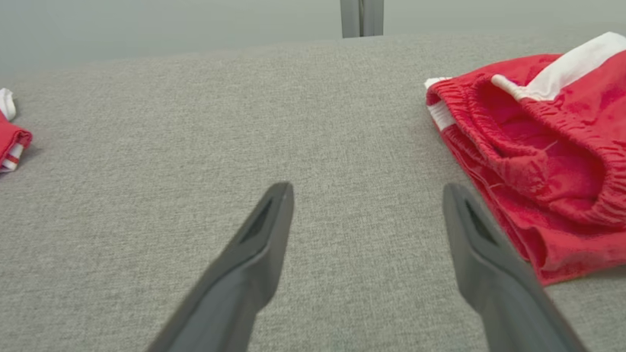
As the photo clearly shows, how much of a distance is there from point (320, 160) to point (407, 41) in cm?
20.4

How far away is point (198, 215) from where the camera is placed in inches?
8.09

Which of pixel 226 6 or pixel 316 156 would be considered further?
pixel 226 6

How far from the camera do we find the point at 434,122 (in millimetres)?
242

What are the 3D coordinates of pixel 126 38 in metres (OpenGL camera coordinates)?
(-0.313, 0.232, -0.656)

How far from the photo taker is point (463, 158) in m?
0.203

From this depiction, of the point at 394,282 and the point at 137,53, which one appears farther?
the point at 137,53

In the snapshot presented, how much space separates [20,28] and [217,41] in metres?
0.306

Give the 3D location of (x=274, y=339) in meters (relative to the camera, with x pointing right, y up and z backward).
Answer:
(-0.015, -0.067, -0.154)

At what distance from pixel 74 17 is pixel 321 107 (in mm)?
567

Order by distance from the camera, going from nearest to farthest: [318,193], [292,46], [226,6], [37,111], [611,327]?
[611,327]
[318,193]
[37,111]
[292,46]
[226,6]

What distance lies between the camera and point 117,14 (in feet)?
2.070

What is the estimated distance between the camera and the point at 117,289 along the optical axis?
0.179m

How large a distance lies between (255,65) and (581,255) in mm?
292

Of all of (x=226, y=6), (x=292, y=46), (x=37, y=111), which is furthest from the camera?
(x=226, y=6)

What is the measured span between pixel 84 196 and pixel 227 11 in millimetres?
503

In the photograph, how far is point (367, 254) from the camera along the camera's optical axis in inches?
6.92

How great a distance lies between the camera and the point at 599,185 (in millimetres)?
148

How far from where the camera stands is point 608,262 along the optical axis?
0.144 metres

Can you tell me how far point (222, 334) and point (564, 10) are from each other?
2.806ft

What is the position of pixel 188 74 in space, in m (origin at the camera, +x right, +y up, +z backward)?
(-0.109, 0.090, -0.343)

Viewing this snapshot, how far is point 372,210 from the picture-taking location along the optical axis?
7.61 inches
